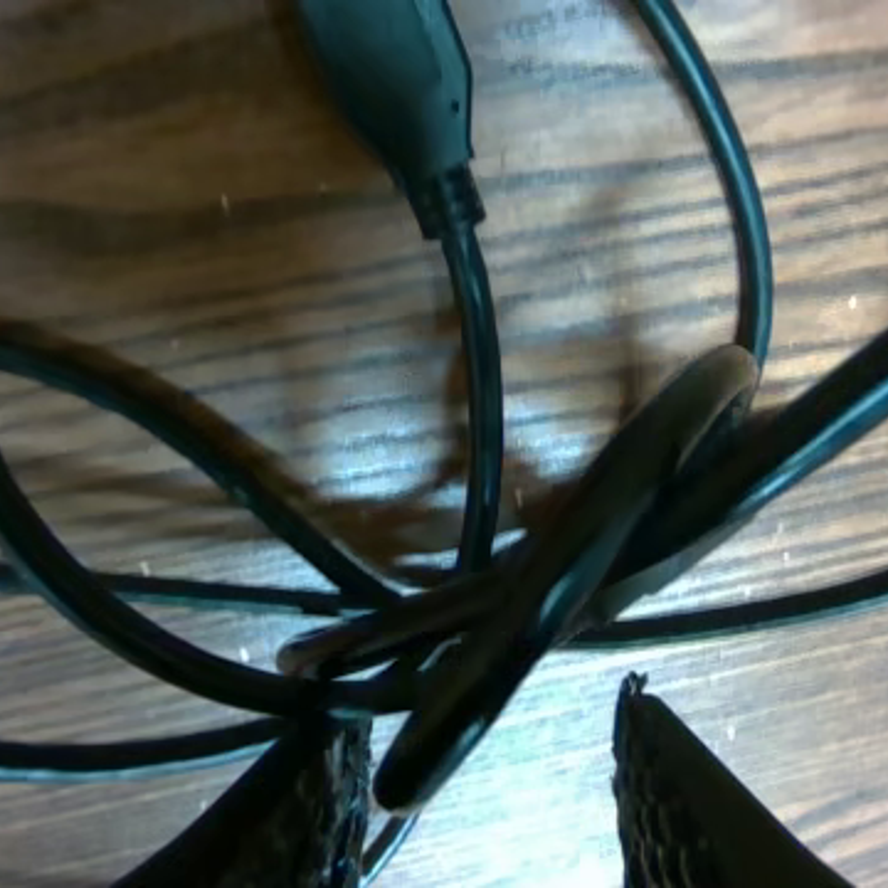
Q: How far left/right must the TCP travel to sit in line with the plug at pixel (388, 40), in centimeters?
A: Left 1.2 cm
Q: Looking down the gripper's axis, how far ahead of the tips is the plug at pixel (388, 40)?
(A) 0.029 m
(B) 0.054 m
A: (A) 0.029 m
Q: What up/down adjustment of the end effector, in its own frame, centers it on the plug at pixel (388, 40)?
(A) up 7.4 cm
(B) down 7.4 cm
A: (A) up 7.4 cm
